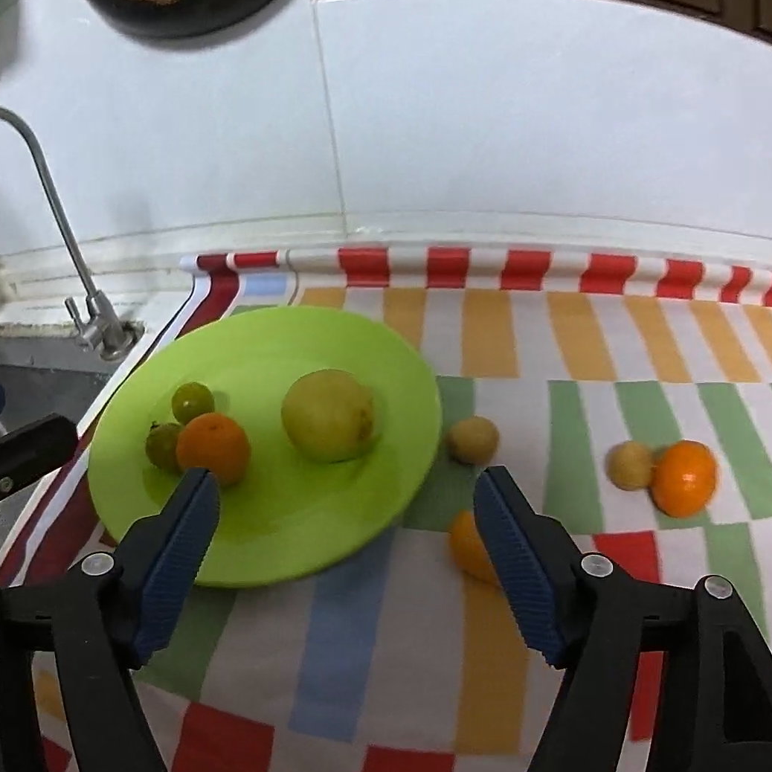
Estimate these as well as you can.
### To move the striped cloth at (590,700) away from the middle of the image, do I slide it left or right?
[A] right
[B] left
[A]

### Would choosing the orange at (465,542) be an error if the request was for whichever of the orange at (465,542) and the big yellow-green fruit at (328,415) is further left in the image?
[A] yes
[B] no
[A]

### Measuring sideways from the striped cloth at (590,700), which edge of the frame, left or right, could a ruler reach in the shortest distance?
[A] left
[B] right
[B]

